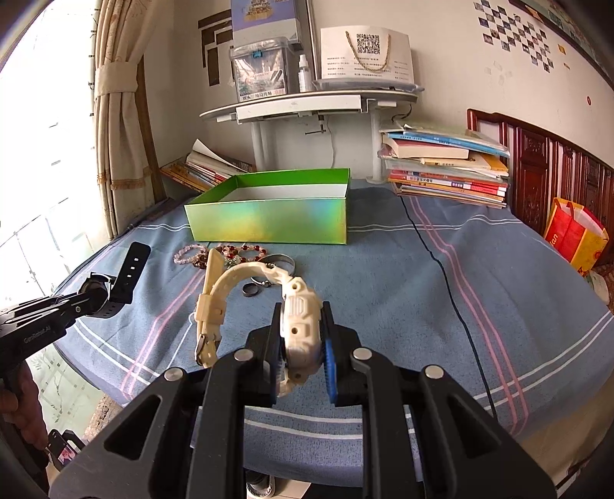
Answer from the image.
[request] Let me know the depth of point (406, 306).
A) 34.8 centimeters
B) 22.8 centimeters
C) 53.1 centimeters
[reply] B)
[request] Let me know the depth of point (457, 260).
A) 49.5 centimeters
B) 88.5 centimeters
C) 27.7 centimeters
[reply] C)
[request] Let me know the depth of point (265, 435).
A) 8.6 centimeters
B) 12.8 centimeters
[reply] B)
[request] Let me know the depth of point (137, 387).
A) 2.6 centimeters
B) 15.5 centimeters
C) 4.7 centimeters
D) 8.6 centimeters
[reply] B)
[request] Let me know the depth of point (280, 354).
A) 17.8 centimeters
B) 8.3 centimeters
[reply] B)
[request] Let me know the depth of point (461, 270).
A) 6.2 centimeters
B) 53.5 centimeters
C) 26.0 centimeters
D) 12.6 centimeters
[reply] C)
